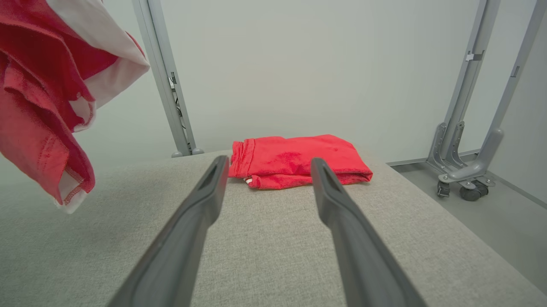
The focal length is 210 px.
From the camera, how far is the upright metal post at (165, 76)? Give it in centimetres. 61.4 centimetres
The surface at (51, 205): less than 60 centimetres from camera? yes
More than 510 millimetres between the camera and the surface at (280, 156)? no
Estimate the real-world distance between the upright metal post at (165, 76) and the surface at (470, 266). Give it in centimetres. 74.4 centimetres
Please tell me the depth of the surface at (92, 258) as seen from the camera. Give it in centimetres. 22.2 centimetres
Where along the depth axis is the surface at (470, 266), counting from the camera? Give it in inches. 7.8 inches
